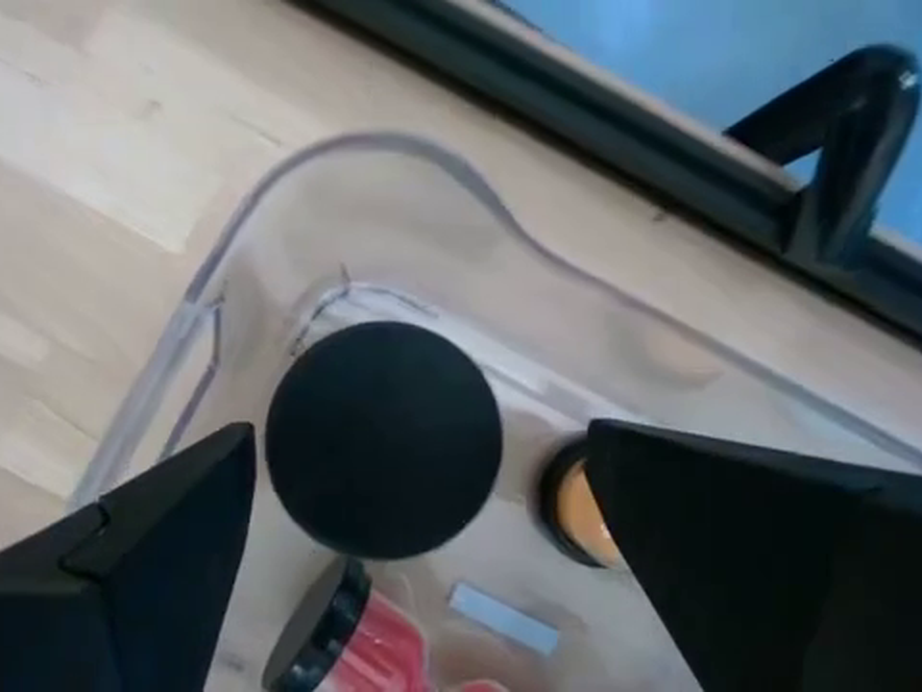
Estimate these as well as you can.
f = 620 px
Prompt: How far forward until the jaws are level with the black-topped cylinder at pixel (383,437) in cm? Tell me briefly.
Response: Roughly 0.6 centimetres.

